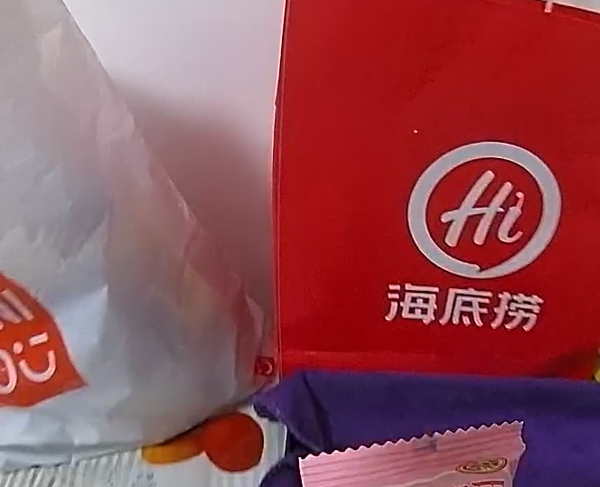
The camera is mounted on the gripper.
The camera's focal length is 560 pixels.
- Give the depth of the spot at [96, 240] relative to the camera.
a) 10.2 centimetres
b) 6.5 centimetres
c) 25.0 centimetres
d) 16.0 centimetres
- c) 25.0 centimetres
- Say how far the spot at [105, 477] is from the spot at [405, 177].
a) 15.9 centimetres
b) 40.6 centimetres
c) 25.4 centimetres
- c) 25.4 centimetres
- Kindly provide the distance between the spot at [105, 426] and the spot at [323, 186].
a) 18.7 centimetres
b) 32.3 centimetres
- a) 18.7 centimetres
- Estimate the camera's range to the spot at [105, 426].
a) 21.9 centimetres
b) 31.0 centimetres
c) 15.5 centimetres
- b) 31.0 centimetres
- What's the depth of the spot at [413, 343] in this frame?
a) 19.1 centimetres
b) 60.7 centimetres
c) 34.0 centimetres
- c) 34.0 centimetres
